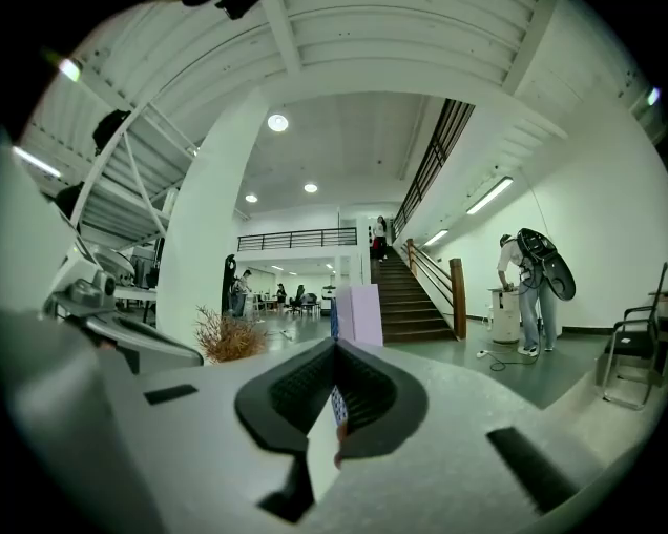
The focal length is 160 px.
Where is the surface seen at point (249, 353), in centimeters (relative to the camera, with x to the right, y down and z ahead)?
(-23.8, 24.5, 38.5)

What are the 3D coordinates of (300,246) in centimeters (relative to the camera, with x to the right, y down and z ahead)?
(-146.6, -90.5, 687.3)

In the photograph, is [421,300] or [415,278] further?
[415,278]

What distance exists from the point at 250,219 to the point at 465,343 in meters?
9.320

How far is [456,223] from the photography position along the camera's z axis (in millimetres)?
3495

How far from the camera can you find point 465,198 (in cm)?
248.9

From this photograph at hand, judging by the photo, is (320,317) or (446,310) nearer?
(446,310)

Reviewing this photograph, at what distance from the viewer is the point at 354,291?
197 mm

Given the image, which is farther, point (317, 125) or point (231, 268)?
point (317, 125)

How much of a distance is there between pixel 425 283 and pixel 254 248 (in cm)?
731.4

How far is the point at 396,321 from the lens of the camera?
2554mm

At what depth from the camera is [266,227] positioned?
7.375 meters

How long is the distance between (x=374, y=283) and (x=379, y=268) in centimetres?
24.1

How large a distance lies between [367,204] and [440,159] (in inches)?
185.07

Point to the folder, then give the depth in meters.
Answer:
[364, 315], 0.196 meters

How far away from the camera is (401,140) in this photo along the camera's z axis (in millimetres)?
4625

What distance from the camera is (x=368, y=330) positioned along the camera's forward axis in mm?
193

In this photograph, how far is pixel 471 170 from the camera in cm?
165.3
